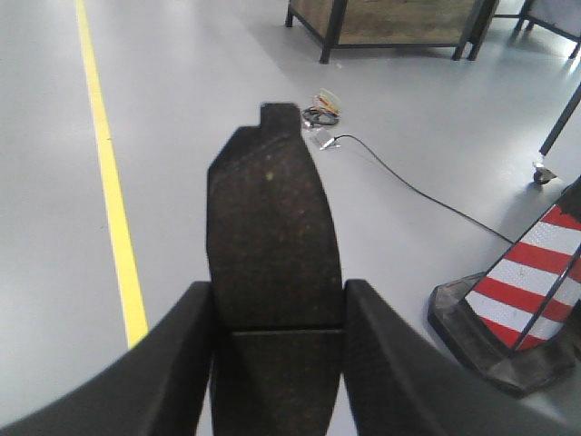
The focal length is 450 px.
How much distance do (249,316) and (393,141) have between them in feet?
7.46

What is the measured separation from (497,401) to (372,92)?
2.79m

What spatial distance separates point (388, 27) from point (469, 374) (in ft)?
10.41

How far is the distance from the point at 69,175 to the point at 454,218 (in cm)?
153.9

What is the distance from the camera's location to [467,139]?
7.878ft

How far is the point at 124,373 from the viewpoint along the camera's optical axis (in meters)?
0.08

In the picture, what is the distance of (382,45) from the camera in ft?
9.94

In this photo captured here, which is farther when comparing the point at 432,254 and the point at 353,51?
the point at 353,51

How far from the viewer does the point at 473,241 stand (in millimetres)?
1756

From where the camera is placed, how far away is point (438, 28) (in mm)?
3097

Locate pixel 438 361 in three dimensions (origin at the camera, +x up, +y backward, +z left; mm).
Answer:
(-30, -82, -29)

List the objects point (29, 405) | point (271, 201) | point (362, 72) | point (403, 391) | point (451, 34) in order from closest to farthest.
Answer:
point (403, 391) < point (271, 201) < point (29, 405) < point (362, 72) < point (451, 34)

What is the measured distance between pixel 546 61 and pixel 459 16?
969 mm

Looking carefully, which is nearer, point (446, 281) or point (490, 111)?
point (446, 281)

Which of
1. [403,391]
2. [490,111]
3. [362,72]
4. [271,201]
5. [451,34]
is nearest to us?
[403,391]

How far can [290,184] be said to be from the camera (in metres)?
0.12

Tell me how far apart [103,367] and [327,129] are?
5.110 ft

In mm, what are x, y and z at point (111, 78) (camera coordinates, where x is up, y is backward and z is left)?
(638, -2386, 886)

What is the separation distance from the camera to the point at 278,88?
2.57 metres

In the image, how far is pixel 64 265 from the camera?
139.1cm

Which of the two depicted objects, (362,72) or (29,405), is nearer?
(29,405)

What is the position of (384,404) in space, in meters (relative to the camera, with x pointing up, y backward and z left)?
(-0.039, -0.084, -0.020)

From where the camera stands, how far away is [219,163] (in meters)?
0.12
